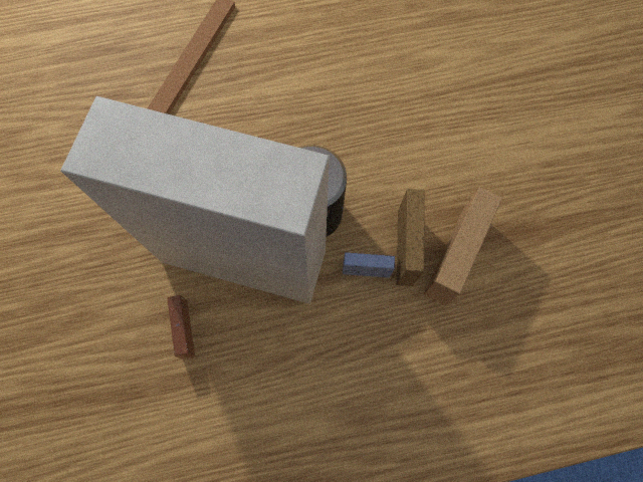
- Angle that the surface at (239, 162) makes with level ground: 0 deg
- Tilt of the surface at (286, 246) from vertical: 0 deg
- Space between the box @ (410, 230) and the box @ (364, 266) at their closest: 0.008 m
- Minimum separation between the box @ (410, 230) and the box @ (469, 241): 0.015 m
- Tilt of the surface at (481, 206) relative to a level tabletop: 0 deg
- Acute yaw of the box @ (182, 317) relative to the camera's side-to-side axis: 78 deg
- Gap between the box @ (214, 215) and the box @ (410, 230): 0.086 m
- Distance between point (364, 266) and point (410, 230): 0.065 m
